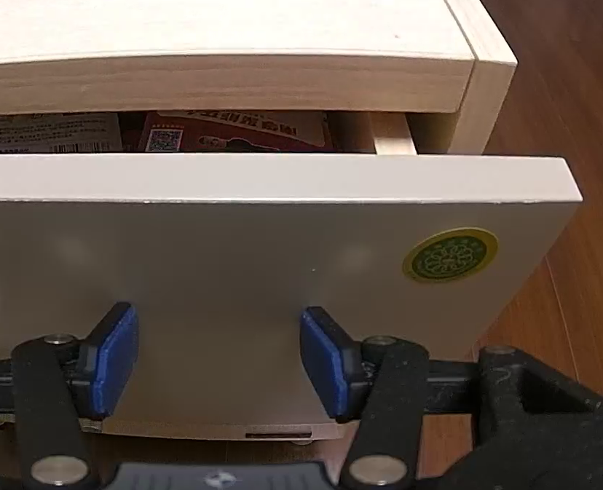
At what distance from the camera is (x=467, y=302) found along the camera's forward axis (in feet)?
0.498

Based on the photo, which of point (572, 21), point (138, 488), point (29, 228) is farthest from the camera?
point (572, 21)

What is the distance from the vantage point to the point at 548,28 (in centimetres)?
114.6

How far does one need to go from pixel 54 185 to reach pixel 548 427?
0.104 m

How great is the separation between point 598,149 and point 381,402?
1.008 meters

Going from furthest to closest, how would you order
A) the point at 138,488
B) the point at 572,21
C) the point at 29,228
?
the point at 572,21
the point at 29,228
the point at 138,488

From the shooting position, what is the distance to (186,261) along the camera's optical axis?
0.415 feet

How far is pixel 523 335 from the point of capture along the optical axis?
681mm

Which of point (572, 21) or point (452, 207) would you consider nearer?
point (452, 207)

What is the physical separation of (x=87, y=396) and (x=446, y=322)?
10.7 centimetres

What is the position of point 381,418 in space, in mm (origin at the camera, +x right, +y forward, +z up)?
(12, 76, -25)

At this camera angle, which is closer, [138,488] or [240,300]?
[138,488]

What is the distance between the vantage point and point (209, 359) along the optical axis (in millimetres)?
166

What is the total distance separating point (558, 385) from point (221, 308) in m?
0.088

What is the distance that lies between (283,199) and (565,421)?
0.229ft

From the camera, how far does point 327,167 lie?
120 millimetres

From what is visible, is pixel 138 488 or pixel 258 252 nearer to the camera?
pixel 138 488

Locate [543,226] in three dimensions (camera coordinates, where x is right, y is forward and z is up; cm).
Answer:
(6.0, 12.8, 0.4)

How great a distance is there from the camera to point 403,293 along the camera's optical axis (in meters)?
0.144

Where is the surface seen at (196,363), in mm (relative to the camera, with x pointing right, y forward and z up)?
(-32, 167, -37)

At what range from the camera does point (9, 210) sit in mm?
109

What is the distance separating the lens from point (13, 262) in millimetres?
123

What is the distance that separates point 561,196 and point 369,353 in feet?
0.202
